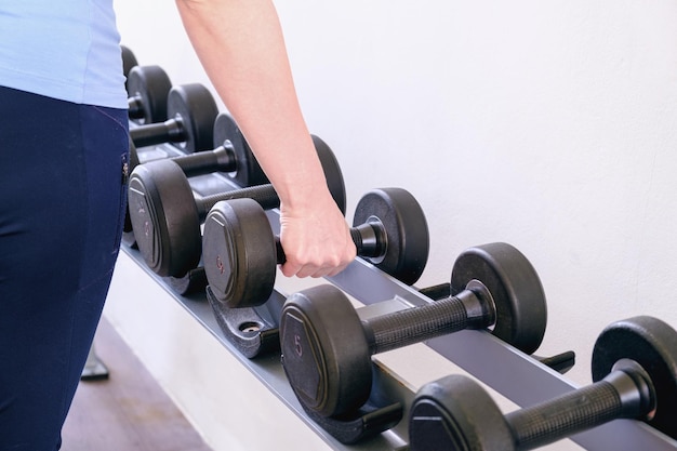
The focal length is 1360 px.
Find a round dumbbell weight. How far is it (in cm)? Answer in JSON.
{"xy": [354, 341], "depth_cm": 112.6}
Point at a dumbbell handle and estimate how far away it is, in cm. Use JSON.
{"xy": [428, 321], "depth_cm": 119.9}
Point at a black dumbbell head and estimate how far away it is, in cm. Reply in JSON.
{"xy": [326, 350], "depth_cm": 111.5}
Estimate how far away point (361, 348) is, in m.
1.129
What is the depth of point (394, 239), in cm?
136.0
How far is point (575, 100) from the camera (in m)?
1.282
